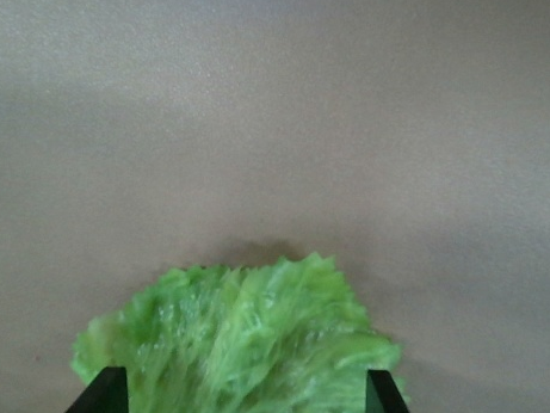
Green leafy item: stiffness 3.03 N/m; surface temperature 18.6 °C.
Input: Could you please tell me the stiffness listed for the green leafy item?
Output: 3.03 N/m
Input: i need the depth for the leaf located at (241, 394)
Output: I'd say 16.0 centimeters.
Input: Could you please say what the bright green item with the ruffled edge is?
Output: It looks like a leaf of lettuce.
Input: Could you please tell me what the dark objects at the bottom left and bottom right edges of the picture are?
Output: They appear to be the tips of the gripper's fingers.
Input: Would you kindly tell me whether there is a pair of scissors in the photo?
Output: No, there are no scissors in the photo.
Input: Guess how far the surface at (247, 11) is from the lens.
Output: I'd estimate 16.6 centimeters.
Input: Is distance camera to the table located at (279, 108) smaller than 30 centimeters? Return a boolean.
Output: true
